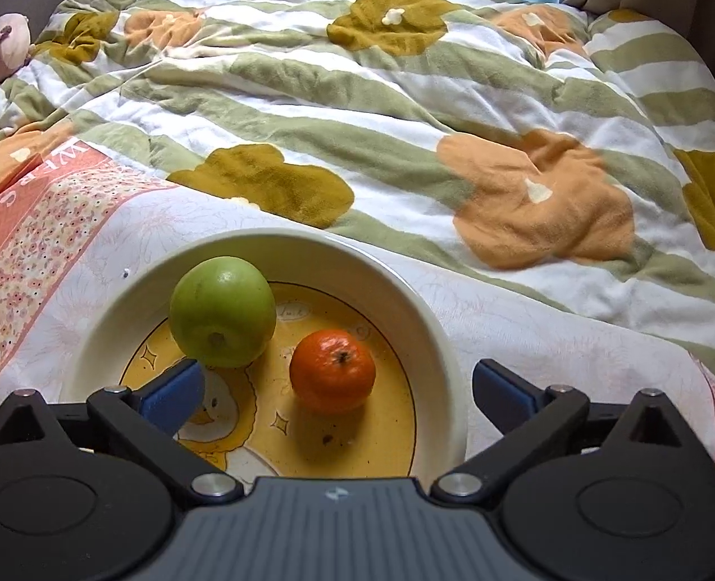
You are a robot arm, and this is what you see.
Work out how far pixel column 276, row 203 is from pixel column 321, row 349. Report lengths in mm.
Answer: 387 mm
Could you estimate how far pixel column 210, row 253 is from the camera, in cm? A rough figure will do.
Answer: 22 cm
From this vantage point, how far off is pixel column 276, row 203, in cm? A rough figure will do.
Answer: 54 cm
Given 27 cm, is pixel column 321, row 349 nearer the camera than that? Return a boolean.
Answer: True
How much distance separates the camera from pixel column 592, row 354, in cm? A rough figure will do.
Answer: 21 cm
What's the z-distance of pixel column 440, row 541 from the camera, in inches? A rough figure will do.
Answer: 2 in
